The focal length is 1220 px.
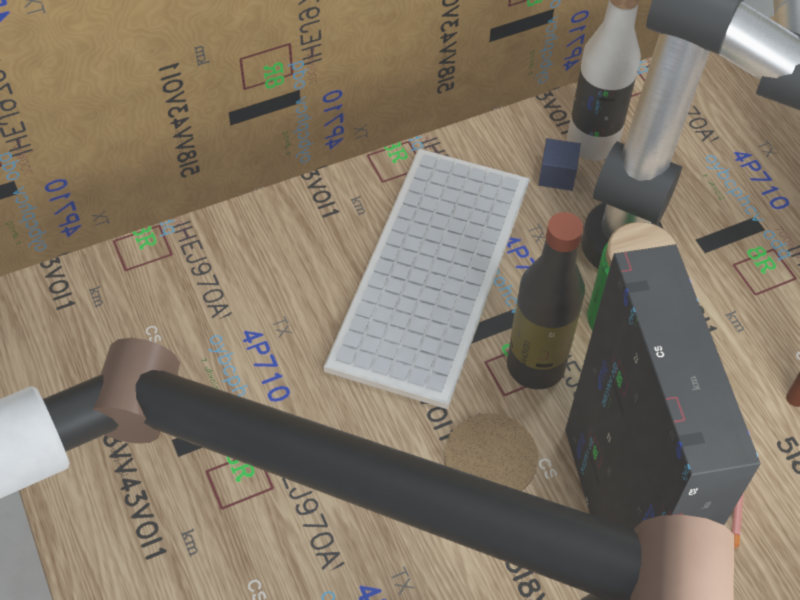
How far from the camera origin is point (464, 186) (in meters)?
1.342

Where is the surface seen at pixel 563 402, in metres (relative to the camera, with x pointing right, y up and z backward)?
(0.162, -0.102, -1.210)

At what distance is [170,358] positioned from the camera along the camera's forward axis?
100.7 centimetres

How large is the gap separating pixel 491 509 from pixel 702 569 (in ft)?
0.467

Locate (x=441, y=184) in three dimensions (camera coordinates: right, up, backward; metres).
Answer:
(0.046, 0.127, -1.339)

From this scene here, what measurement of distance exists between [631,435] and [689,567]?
26.5 centimetres

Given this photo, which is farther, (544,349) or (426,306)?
(426,306)

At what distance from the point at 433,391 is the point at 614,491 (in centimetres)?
22.8

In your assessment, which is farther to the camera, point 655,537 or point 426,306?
point 426,306

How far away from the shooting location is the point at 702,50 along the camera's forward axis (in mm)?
1095

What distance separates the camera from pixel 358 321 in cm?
123.9

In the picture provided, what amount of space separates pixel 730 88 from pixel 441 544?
2.216 feet

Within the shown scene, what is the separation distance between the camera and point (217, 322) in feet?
4.120

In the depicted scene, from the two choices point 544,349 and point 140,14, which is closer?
point 544,349

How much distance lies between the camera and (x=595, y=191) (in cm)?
121.6

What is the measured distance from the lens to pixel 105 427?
983mm

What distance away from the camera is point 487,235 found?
51.24 inches
